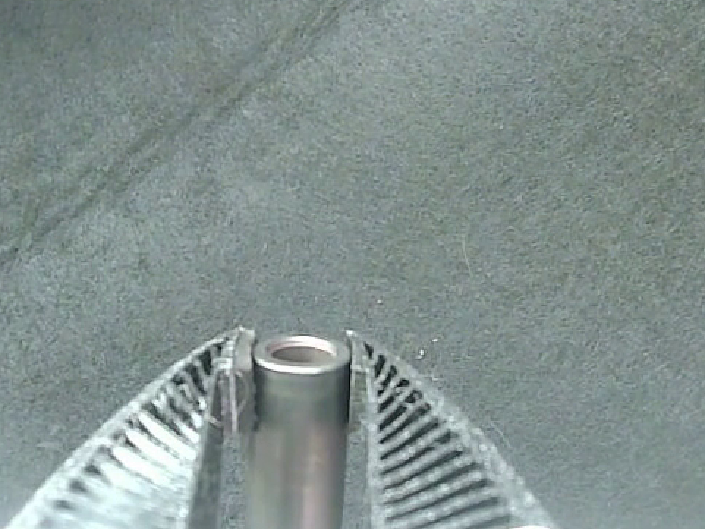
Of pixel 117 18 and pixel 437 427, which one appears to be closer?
pixel 437 427

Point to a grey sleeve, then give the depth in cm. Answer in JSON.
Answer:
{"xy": [296, 450], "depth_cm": 12.2}

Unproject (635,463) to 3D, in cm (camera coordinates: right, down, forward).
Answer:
(7.6, 5.4, 18.8)

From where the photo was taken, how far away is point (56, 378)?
21.5cm

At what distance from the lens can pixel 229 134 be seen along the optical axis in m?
0.22

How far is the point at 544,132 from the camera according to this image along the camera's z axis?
0.20 metres

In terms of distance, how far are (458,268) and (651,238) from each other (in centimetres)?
5.4

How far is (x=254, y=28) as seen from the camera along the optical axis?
22.2 centimetres

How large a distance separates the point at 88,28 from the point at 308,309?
13.0cm

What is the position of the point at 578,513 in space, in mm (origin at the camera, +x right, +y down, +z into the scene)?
(61, 68, 188)

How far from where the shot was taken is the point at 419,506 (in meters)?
0.09

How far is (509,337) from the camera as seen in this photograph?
198 millimetres

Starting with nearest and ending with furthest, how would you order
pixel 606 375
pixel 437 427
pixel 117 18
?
pixel 437 427, pixel 606 375, pixel 117 18

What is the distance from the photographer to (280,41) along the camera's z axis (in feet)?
0.72

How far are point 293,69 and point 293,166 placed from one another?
0.108 feet

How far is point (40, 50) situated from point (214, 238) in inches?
3.93

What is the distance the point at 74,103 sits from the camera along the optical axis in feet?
0.75

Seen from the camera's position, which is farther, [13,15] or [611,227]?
[13,15]
